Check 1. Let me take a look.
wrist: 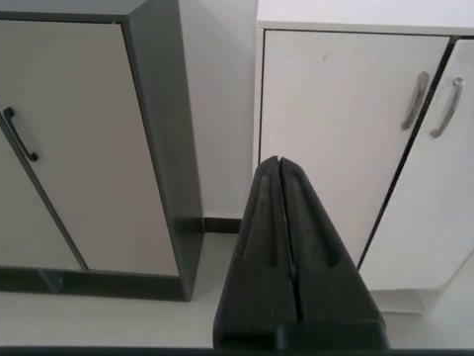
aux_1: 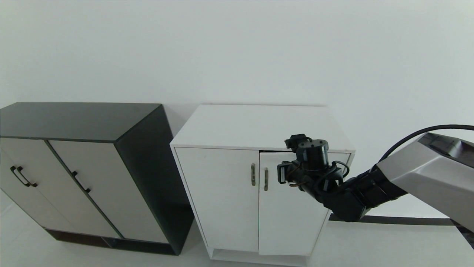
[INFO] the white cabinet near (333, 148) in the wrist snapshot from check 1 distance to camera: 54 cm
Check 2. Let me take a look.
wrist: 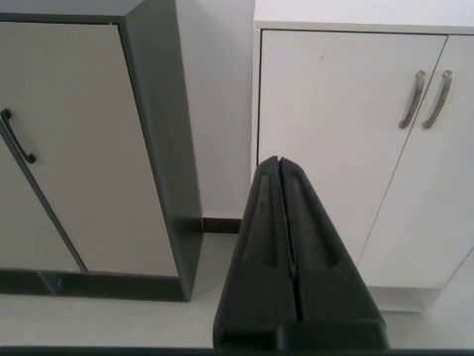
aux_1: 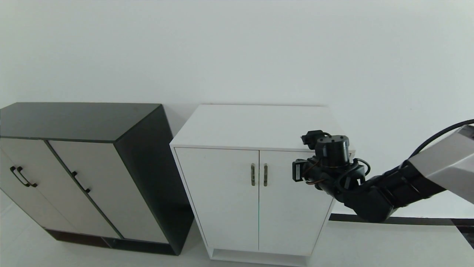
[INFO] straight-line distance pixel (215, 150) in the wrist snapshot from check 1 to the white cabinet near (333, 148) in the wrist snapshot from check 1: 43 cm
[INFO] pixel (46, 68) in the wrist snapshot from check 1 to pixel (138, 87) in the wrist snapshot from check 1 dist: 13 cm
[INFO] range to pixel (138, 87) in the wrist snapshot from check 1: 48 cm
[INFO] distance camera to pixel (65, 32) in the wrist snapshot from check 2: 44 cm
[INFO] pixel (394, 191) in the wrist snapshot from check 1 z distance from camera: 59 cm
